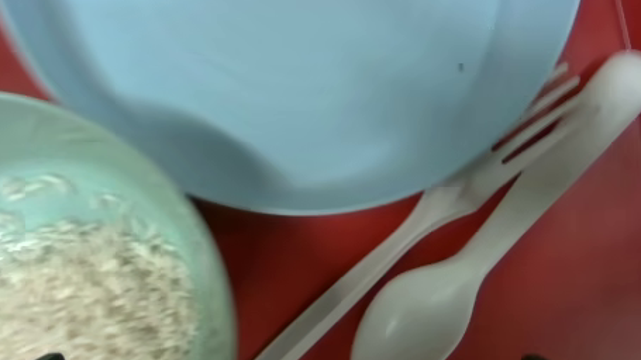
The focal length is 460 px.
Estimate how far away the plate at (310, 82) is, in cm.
14.1
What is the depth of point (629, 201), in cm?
17.6
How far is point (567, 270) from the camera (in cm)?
17.4
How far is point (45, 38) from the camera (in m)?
0.133
